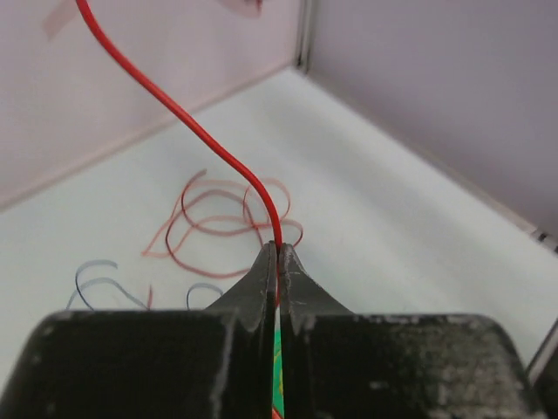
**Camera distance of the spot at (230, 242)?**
53.6 cm

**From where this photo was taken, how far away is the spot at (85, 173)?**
60.0 cm

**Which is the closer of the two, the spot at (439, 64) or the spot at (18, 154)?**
the spot at (18, 154)

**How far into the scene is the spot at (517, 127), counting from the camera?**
57.2 cm

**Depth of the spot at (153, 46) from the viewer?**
57.5 cm

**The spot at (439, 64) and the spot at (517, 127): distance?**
17.6 cm

